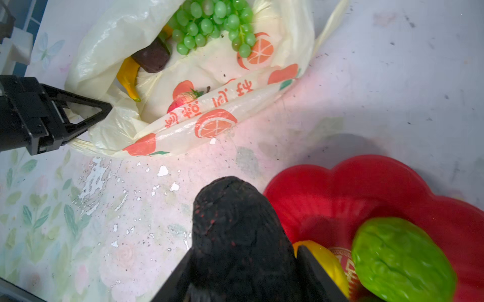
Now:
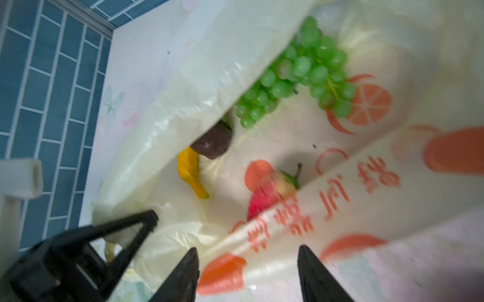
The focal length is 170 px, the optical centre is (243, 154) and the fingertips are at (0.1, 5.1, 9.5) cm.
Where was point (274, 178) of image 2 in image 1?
[189, 92]
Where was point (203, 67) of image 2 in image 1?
out of view
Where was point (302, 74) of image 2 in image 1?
[221, 15]
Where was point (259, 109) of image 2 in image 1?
[191, 38]
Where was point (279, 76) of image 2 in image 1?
[204, 12]
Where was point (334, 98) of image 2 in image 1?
[240, 41]
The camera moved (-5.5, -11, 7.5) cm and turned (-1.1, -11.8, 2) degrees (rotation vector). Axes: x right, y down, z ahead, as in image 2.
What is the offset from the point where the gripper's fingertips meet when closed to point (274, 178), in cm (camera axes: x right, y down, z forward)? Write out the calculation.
Same point in image 1: (189, 92)
Lens distortion: small, but non-square pixels can throw off triangulation
Estimated depth ~ 17.6 cm
Right of the camera ~ 3.2 cm
Down from the camera ~ 2.2 cm
From the fingertips = (right, down, depth) - fingertips = (3.2, 2.2, 17.6) - (0.1, 5.1, 9.5) = (3.1, -2.9, 8.1) cm
Between the fingers? no
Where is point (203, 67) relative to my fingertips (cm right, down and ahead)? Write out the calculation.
Same point in image 1: out of view, so can't triangulate
Estimated depth ~ 13.6 cm
Right of the camera ~ -3.2 cm
Down from the camera ~ -6.6 cm
From the fingertips = (right, down, depth) - fingertips = (-3.2, -6.6, 13.6) - (0.1, 5.1, 9.5) = (-3.3, -11.7, 4.1) cm
Between the fingers? no
